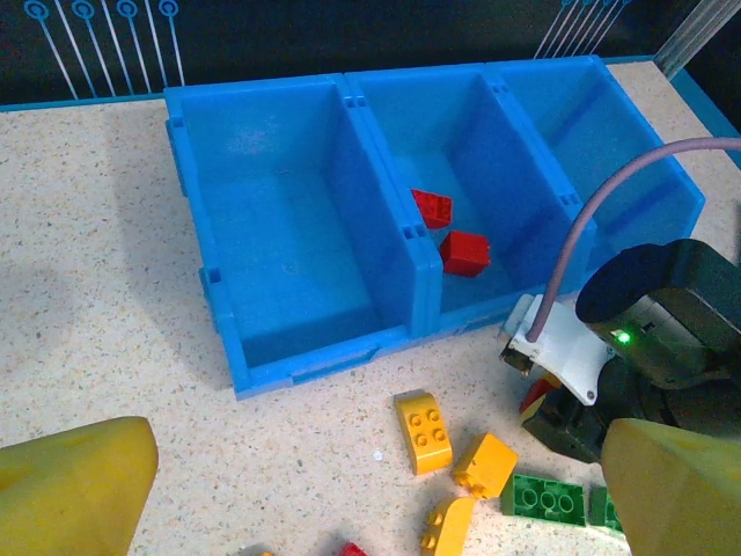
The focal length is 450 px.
(1) Which half of the photo would a careless crop have to discard to lose the yellow block at pixel column 484, row 468, right or left? Answer in JSON.
Solution: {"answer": "right"}
(2) Moving the yellow block at pixel column 484, row 468 the least distance sideways to touch a side border, which border, left or right, would it touch? Answer in JSON.
Solution: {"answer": "right"}
(3) Would nudging the camera leftward bring the green brick at pixel column 528, row 497 closer to the middle of the view? Answer in JSON.
Solution: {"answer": "no"}
